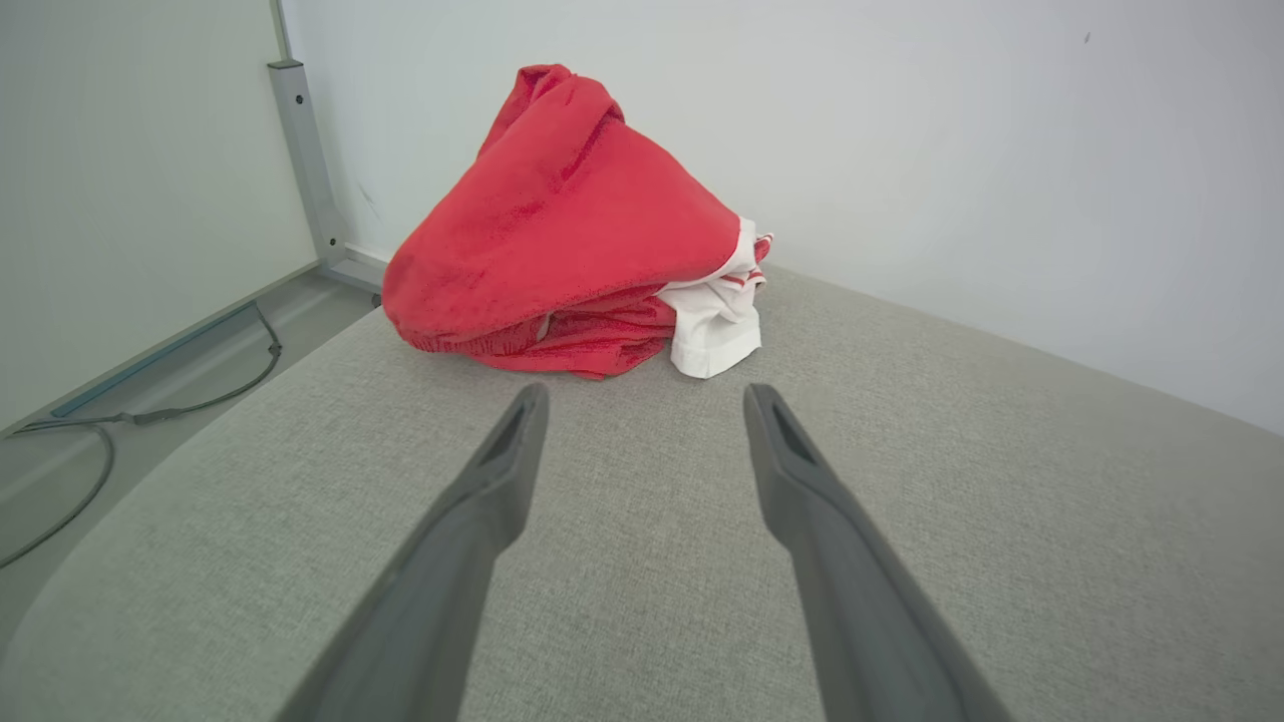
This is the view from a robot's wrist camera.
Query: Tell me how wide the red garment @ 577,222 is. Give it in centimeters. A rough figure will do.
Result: 14 cm or so.
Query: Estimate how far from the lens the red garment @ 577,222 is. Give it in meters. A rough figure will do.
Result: Around 0.27 m.
